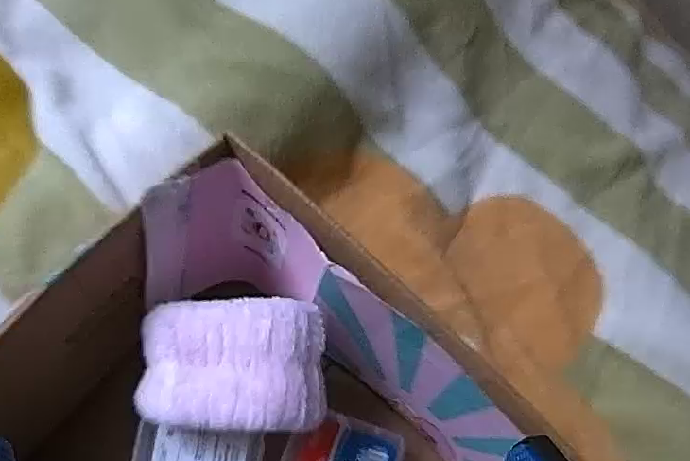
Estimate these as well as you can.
(1) The cardboard box at (x=53, y=382) stays where it is. Does the fluffy pink roll need to be moved left or right to reach it?
Solution: Left.
(2) Hey, quick question: would the fluffy pink roll be narrow enough for the gripper if the fingers open to 100mm?
Solution: Yep.
